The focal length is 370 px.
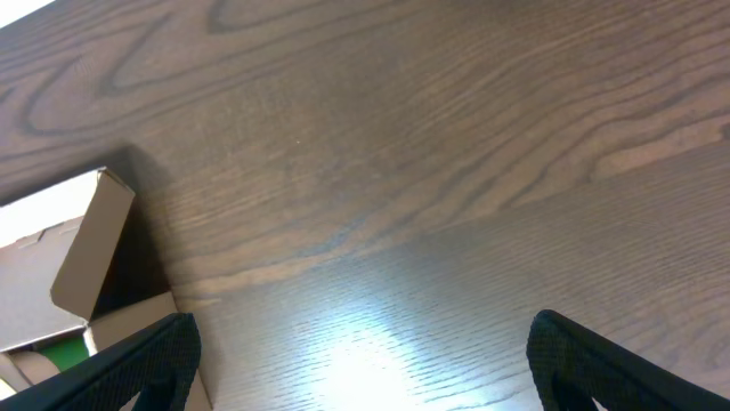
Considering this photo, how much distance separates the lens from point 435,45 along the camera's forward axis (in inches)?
12.80

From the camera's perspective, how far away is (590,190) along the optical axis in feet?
1.022

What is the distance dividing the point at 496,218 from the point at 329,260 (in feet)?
0.516

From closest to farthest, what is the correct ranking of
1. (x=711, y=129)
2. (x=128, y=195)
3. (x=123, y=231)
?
(x=711, y=129) < (x=128, y=195) < (x=123, y=231)

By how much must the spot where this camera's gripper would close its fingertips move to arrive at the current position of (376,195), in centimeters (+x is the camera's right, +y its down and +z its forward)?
(1.4, -4.2, 24.6)

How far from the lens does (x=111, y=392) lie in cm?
6.5

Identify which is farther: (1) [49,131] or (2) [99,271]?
(1) [49,131]

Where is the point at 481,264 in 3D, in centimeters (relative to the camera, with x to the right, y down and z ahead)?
(10.7, 5.4, 33.0)

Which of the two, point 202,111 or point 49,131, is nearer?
point 202,111

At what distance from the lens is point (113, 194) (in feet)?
1.128

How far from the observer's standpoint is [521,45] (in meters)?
0.314

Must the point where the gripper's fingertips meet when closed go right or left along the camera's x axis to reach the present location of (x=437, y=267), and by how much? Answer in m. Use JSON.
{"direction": "right", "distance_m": 0.069}

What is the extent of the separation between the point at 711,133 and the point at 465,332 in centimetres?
25.8

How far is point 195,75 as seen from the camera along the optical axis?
0.363 metres

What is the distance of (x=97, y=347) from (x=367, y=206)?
24.6 centimetres

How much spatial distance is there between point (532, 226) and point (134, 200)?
1.278 feet

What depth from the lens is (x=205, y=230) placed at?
37.0 centimetres

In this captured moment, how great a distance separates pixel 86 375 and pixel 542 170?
330mm

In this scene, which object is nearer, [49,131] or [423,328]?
[423,328]

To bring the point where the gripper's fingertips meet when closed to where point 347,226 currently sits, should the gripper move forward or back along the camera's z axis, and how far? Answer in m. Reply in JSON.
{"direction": "forward", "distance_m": 0.252}

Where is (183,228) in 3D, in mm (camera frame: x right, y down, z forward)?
(-181, 25, 374)

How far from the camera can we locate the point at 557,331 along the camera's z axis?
8.2 cm

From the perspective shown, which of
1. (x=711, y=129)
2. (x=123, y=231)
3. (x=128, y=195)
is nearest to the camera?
(x=711, y=129)

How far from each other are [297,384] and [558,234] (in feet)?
0.925

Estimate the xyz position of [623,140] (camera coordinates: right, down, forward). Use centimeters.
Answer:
(21.8, -5.2, 30.5)

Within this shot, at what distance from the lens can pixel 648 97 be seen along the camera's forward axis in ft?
0.986

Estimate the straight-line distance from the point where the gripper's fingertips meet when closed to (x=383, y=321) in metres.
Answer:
0.264
